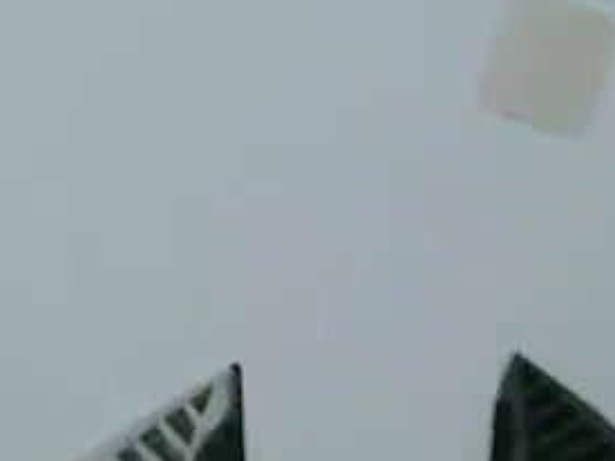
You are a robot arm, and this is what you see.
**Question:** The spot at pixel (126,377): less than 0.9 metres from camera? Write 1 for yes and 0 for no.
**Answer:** 1

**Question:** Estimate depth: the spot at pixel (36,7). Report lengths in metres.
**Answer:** It's 0.375 metres away.

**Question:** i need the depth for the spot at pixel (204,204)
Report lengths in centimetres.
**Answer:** Estimated at 38.8 centimetres.

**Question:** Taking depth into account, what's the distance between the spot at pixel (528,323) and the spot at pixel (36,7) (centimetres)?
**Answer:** My estimate is 22.2 centimetres.

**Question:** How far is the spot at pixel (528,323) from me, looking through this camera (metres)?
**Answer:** 0.397 metres.

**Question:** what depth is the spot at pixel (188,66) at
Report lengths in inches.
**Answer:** Somewhere near 14.9 inches.

